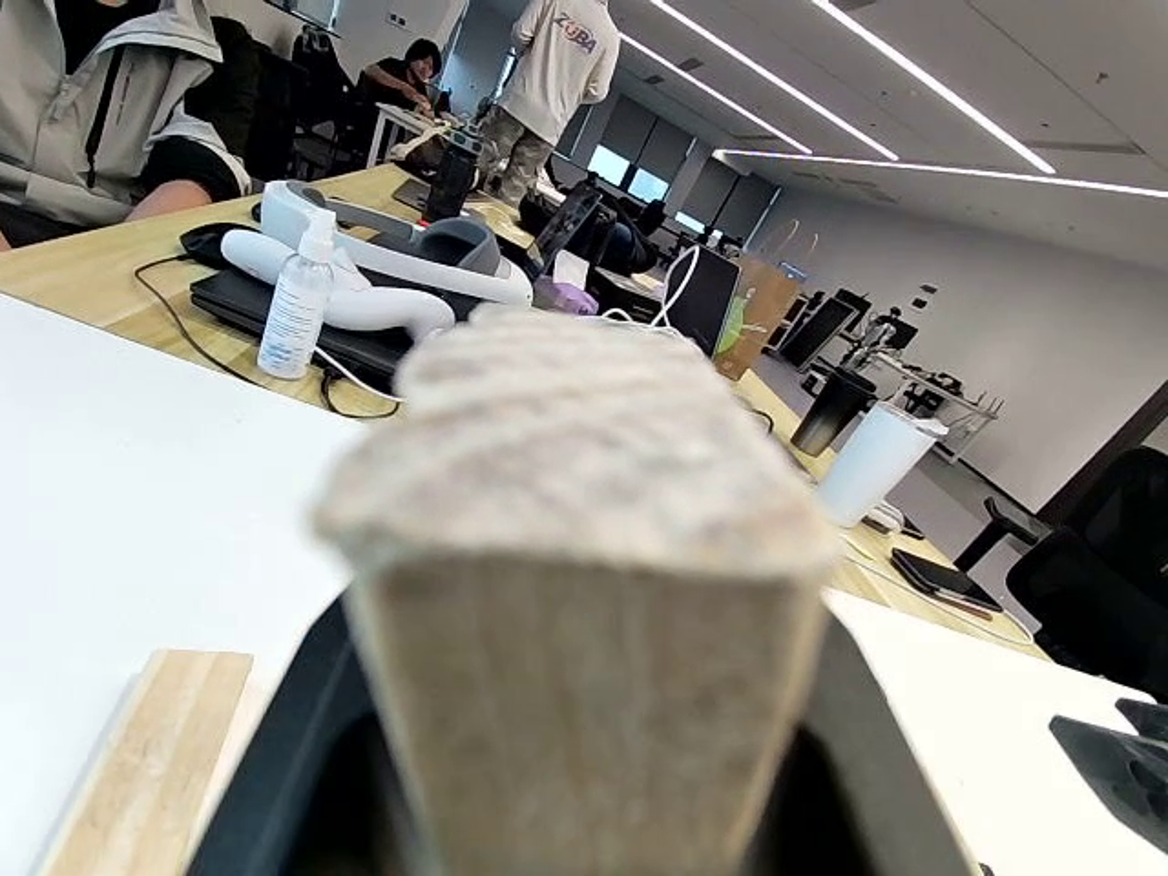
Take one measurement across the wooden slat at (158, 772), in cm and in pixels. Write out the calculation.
True size ≈ 3.5 cm
Endpoints: (106, 745), (203, 795)
Size in the image = √((203 - 106)² + (795 - 745)²) = 109 px
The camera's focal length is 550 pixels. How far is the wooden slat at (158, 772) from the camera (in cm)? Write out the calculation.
Distance from the camera = focal length × true size / size in the image = 550 × 3.5 / 109 = 17.7 cm
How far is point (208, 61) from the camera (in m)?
0.762
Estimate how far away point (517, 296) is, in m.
0.641
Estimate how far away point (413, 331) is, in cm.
53.9
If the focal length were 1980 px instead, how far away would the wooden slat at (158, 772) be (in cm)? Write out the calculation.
Distance from the camera = focal length × true size / size in the image = 1980 × 3.5 / 109 = 63.6 cm
